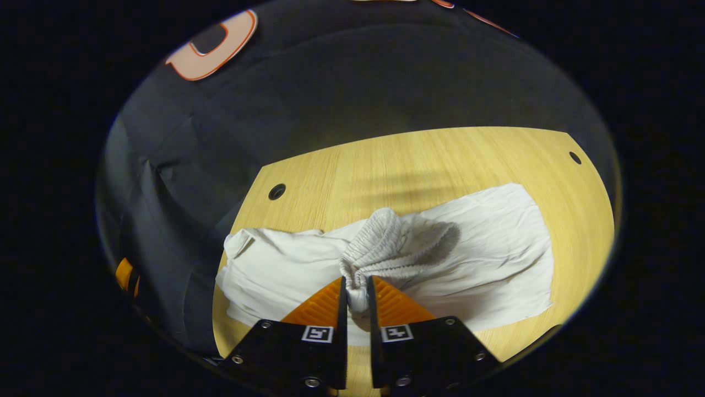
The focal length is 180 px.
Depth estimate for the spot at (247, 149), please.
About 47.3 cm
I want to know how far the white trousers at (484, 259) is from the camera.
About 15.1 cm
Tell me the distance from the viewpoint to the spot at (357, 113).
About 37.3 cm
distance from camera to the spot at (337, 93)?
About 32.2 cm
Determine whether the spot at (271, 129) is positioned at a distance of less than 90 cm from the camera. (Y/N)
Y
What's the length of the vector from the white trousers at (484, 259) to the spot at (357, 113)?
About 41.2 cm
Depth of the spot at (488, 223) from the viewer?
About 17.3 cm
